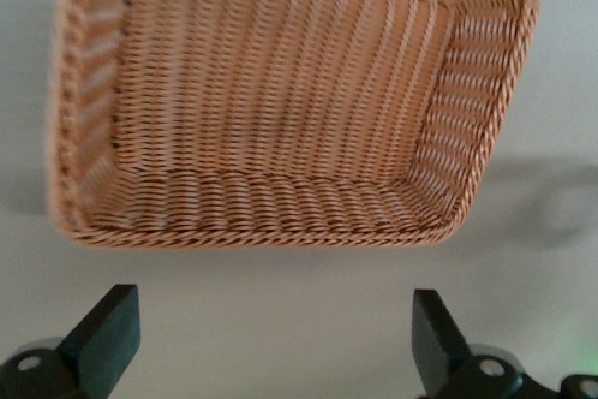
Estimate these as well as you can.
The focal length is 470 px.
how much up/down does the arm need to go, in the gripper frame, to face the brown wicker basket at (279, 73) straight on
95 mm up
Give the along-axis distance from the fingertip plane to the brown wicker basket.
About 216 mm
